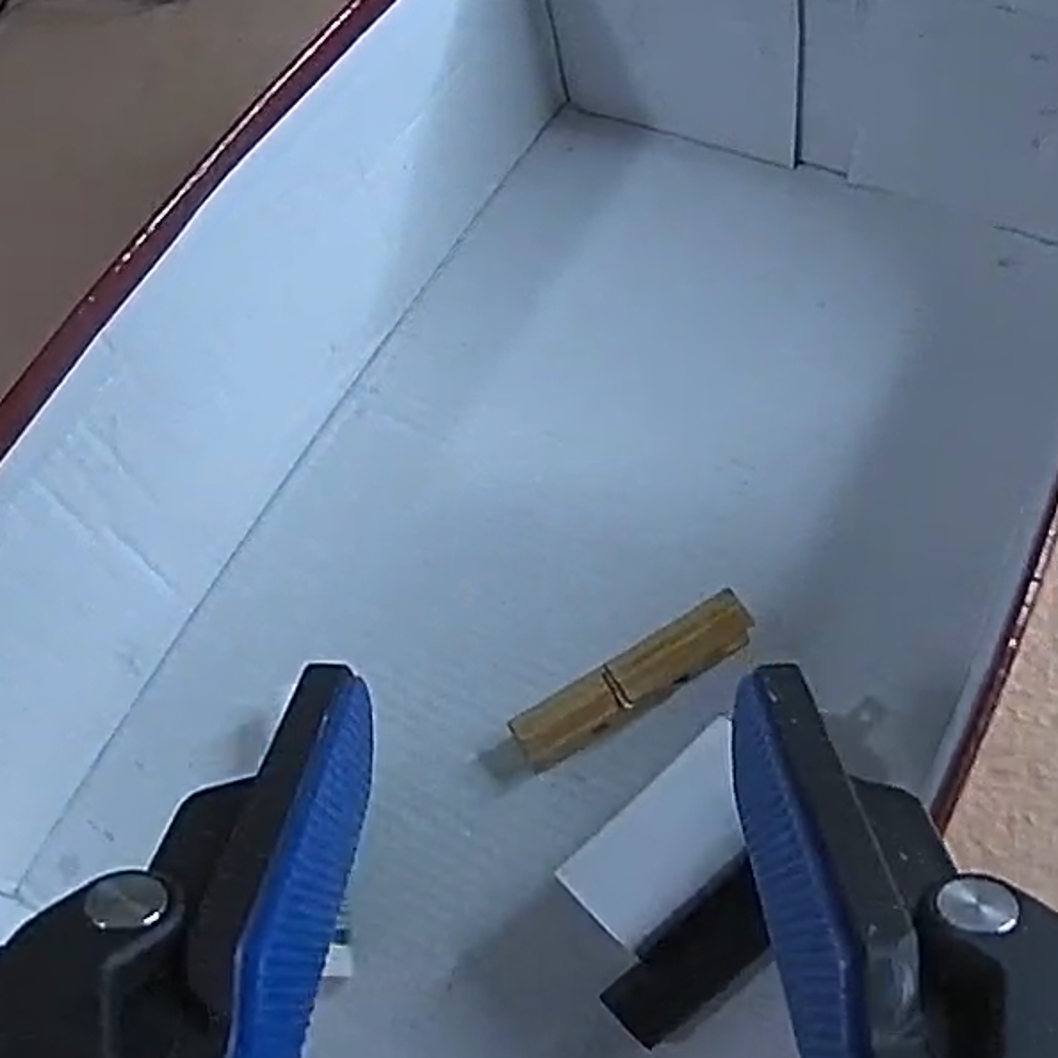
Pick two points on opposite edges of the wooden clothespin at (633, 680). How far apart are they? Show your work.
Real span ≈ 6.1 cm
Edges: (517, 752), (746, 612)
Apparent span = √((746 - 517)² + (752 - 612)²) = 268 px
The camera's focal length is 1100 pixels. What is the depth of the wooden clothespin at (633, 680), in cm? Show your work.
Distance from the camera = focal length × real span / apparent span = 1100 × 6.1 / 268 = 25.0 cm
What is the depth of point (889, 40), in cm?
27.4
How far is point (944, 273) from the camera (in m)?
0.302
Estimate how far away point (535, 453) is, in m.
0.291
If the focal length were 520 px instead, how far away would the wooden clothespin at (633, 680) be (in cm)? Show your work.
Distance from the camera = focal length × real span / apparent span = 520 × 6.1 / 268 = 11.8 cm
